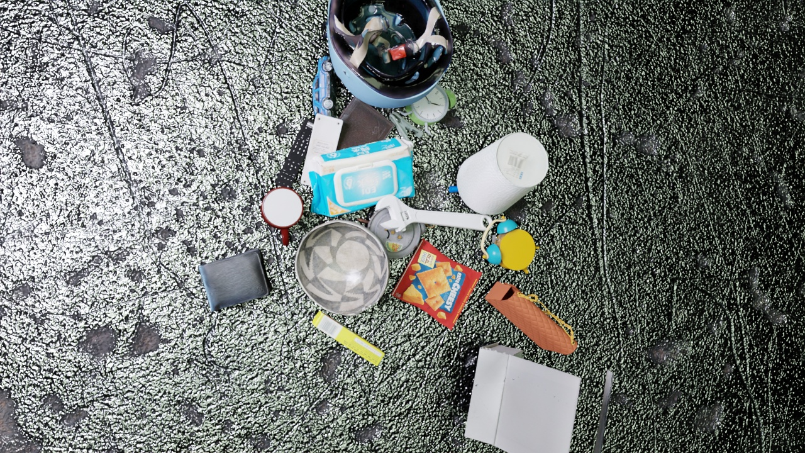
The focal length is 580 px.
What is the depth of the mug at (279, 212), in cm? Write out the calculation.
Edge pixels: (284, 186), (284, 245)
Physical span ≈ 10.8 cm
Apparent span = 245 − 186 = 59 px
Distance from the camera = focal length × physical span ÷ apparent span = 580 × 10.8 ÷ 59 = 106.2 cm
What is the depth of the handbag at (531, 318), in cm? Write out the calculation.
Edge pixels: (495, 283), (573, 352)
Physical span ≈ 20.9 cm
Apparent span = √((573 − 495)² + (352 − 283)²) = 104 px
Distance from the camera = focal length × physical span ÷ apparent span = 580 × 20.9 ÷ 104 = 116.6 cm
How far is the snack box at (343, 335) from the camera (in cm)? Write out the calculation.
Edge pixels: (314, 316), (382, 360)
Physical span ≈ 15.4 cm
Apparent span = √((382 − 314)² + (360 − 316)²) = 81 px
Distance from the camera = focal length × physical span ÷ apparent span = 580 × 15.4 ÷ 81 = 110.3 cm
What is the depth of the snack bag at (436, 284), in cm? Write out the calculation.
Edge pixels: (407, 265), (468, 299)
Physical span ≈ 13.9 cm
Apparent span = √((468 − 407)² + (299 − 265)²) = 70 px
Distance from the camera = focal length × physical span ÷ apparent span = 580 × 13.9 ÷ 70 = 115.2 cm
